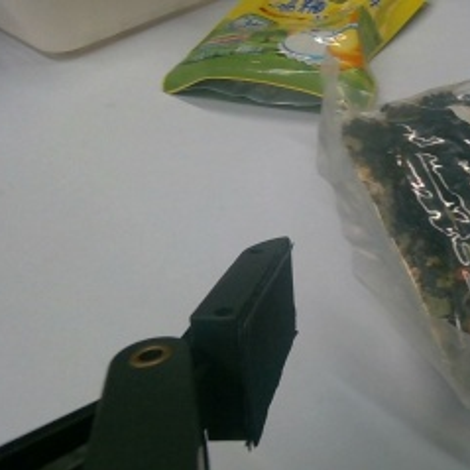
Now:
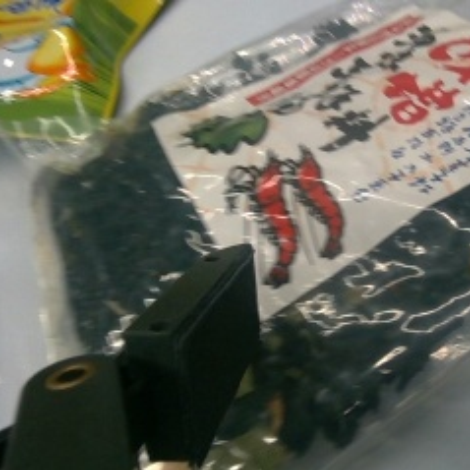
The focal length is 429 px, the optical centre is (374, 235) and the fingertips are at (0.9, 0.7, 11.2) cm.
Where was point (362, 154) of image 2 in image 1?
out of view
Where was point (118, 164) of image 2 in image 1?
[433, 127]
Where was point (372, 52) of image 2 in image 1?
out of view
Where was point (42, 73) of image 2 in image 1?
[336, 57]
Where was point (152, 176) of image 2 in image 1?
[464, 139]
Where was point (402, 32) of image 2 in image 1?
out of view
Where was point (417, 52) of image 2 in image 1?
out of view
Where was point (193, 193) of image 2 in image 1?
out of view
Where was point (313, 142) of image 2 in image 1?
out of view
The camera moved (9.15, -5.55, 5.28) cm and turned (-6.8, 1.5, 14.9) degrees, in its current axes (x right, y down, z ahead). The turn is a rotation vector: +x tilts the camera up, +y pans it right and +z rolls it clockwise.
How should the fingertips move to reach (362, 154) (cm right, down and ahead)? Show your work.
In image 1: out of view, so can't triangulate
Estimated depth ≈ 12.6 cm
Right of the camera = (x - centre x) · depth / focal length = (362 - 374) · 12.6 / 429 = -0.4 cm
Down from the camera = (y - centre y) · depth / focal length = (154 - 235) · 12.6 / 429 = -2.4 cm
From the fingertips = (right, down, depth) - fingertips = (-0.4, -2.4, 12.6) - (0.9, 0.7, 11.2) = (-1.3, -3.1, 1.4) cm
Would the fingertips close on that exact spot? no
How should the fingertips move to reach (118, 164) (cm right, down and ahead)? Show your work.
In image 1: (433, 127)
Lens distortion: small
Without the rotation = (433, 127) rotated by (6.8, -1.5, -14.9) degrees = (386, 61)
Disparity in x = 386 - 118 = 268 px
Pixels from centre = 386 - 374 = 12 px
Depth = (focal length · move right - pixels from centre · move ahead) / disparity = (429 · 9.15 - 12 · 5.28) / 268 = (3925.35 - 63.36) / 268 = 3861.99 / 268 = 14.4 cm
Right of the camera = (x - centre x) · depth / focal length = (118 - 374) · 14.4 / 429 = -8.6 cm
Down from the camera = (y - centre y) · depth / focal length = (164 - 235) · 14.4 / 429 = -2.4 cm
From the fingertips = (right, down, depth) - fingertips = (-8.6, -2.4, 14.4) - (0.9, 0.7, 11.2) = (-9.5, -3.1, 3.2) cm
Would the fingertips close on that exact spot? no
